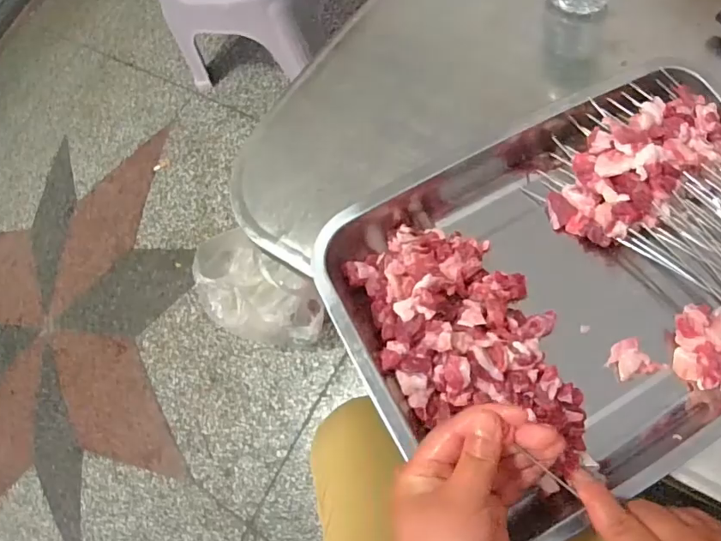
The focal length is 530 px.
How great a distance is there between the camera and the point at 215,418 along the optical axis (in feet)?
3.183

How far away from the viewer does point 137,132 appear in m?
1.293

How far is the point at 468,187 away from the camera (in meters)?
0.415

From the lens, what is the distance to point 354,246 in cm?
40.9

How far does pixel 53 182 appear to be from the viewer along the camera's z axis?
136.0 centimetres

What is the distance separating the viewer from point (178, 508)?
0.940 m

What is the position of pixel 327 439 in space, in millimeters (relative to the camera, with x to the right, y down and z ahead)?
(-36, 162, 494)

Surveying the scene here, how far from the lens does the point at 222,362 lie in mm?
995

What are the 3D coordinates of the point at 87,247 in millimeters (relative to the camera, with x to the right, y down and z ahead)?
(-683, -69, 1178)

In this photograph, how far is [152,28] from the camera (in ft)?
4.693

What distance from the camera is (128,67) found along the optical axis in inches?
55.17

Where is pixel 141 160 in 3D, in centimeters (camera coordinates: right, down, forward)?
(-56.9, -27.9, 124.4)
